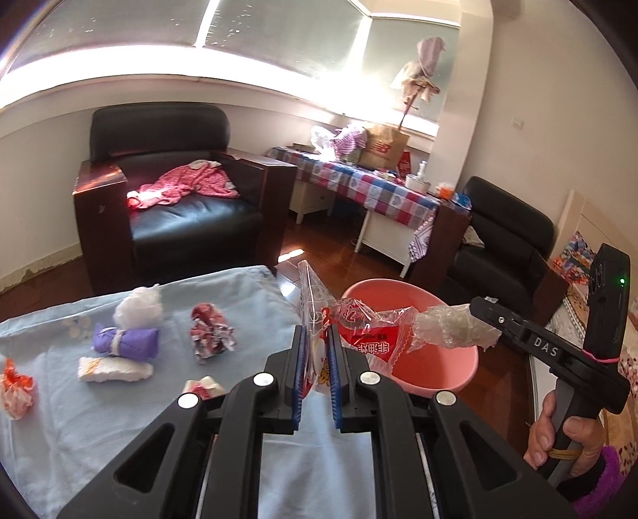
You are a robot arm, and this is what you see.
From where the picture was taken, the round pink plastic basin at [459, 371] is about 29.0 cm away.
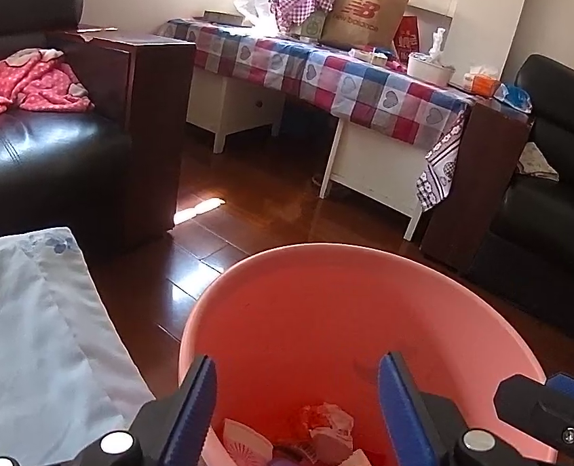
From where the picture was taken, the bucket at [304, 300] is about 30.4 cm away.
